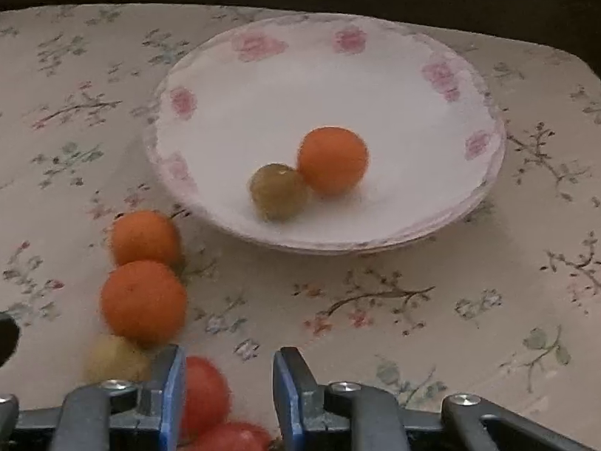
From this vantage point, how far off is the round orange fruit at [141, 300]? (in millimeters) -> Depth: 218 millimeters.
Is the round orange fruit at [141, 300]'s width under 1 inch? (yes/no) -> No.
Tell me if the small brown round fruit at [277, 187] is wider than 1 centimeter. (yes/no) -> Yes.
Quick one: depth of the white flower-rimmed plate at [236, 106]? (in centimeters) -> 31 centimeters.
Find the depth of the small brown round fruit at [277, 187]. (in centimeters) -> The camera is 25 centimeters from the small brown round fruit at [277, 187].
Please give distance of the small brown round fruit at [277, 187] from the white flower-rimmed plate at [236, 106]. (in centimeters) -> Approximately 8 centimeters.
